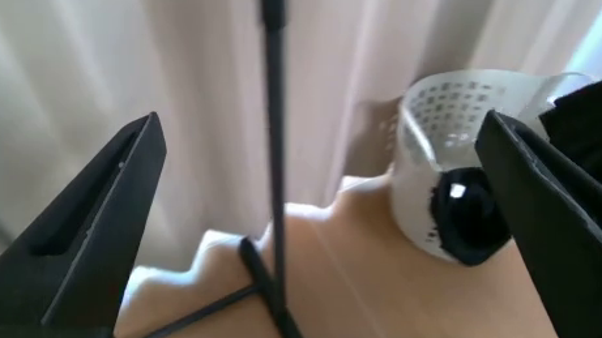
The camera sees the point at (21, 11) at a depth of 0.457 m.
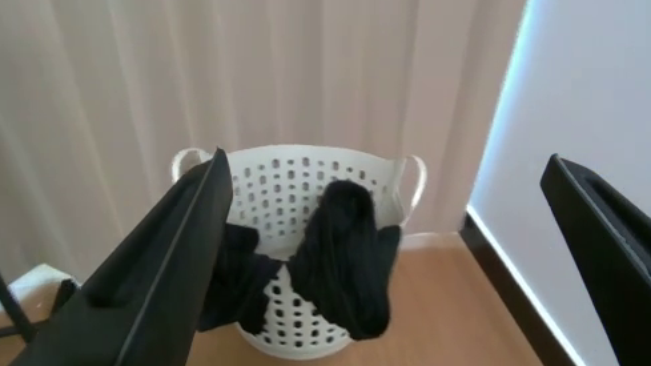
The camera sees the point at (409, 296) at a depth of 1.055 m.
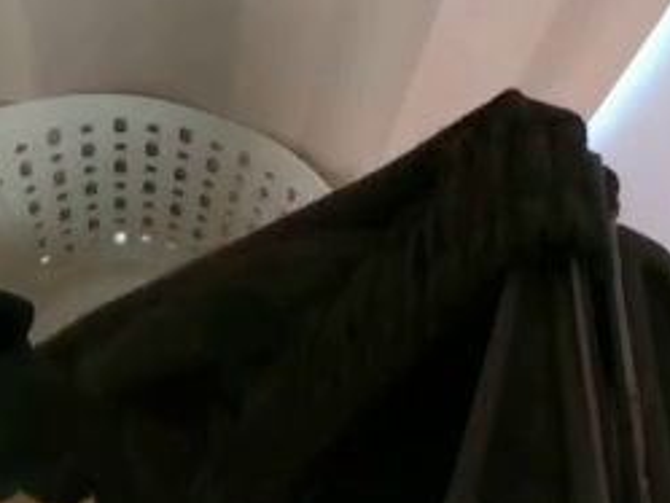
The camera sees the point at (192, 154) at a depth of 1.084 m.
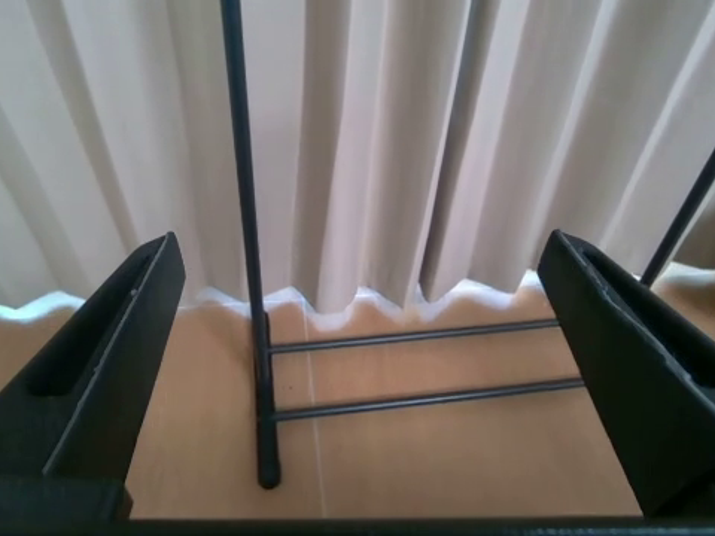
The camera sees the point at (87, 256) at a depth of 1.028 m.
